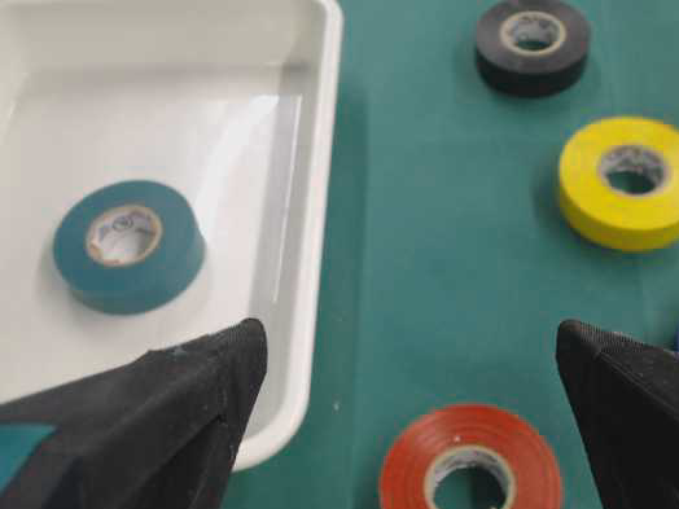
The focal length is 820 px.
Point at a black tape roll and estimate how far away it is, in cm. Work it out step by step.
Position in the image: (531, 42)
Endpoints: (477, 48), (587, 48)
Size in the image = 587 - 477 = 110 px
Actual size ≈ 6.2 cm
Distance from the camera = focal length · actual size / size in the image = 820 · 6.2 / 110 = 46.2 cm
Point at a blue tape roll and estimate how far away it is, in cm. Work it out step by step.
Position in the image: (127, 249)
Endpoints: (66, 279), (193, 215)
Size in the image = √((193 - 66)² + (279 - 215)²) = 142 px
Actual size ≈ 6.8 cm
Distance from the camera = focal length · actual size / size in the image = 820 · 6.8 / 142 = 39.3 cm
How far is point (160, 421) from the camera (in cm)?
11.1
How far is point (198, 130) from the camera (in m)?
0.47
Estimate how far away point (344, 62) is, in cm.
49.9
